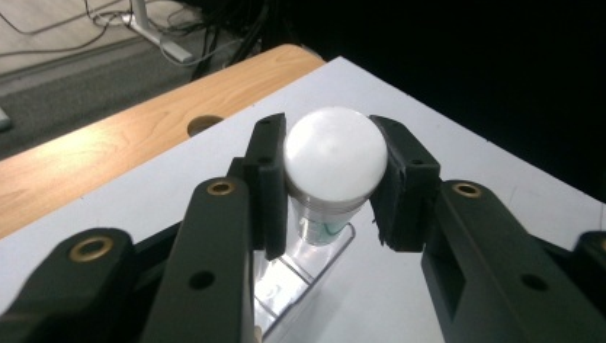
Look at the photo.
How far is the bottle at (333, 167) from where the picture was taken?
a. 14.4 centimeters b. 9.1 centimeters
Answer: b
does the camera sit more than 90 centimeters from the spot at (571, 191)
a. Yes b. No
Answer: b
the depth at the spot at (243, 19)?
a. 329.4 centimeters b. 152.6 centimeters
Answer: b
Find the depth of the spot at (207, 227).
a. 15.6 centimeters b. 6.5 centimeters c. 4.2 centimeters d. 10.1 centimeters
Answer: b
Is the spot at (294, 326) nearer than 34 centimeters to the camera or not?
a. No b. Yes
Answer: b
